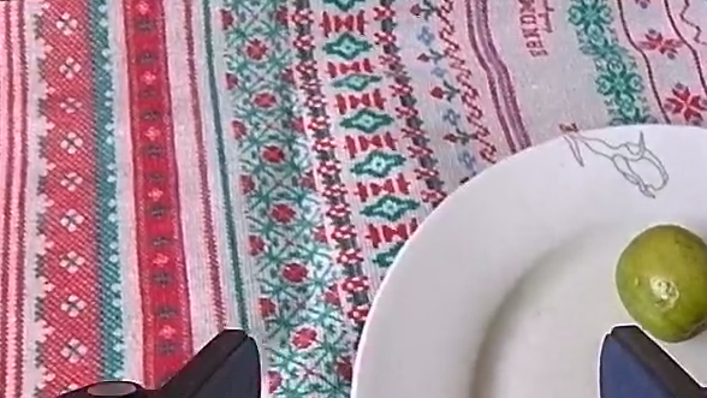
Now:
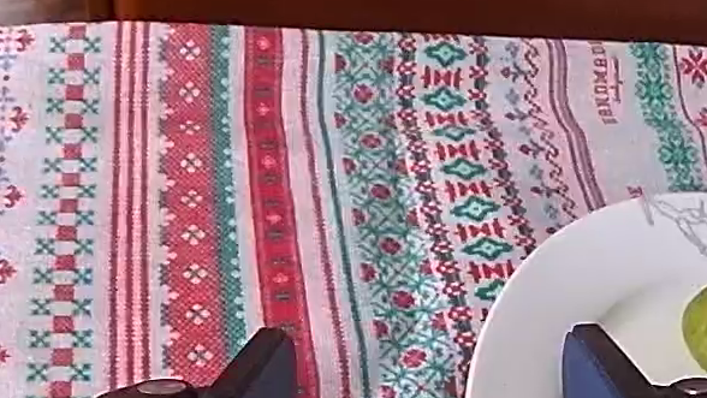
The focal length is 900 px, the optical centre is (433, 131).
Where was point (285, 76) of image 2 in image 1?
[169, 40]
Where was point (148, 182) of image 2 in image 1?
[27, 168]
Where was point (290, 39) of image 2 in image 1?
out of view
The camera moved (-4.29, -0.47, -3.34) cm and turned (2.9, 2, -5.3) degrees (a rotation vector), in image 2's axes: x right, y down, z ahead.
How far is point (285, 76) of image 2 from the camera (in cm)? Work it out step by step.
In image 1: (169, 40)
Lens distortion: too large to triangulate
Depth ≈ 32.5 cm
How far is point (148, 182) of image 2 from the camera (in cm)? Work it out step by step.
In image 1: (27, 168)
Lens distortion: too large to triangulate
Depth ≈ 29.2 cm
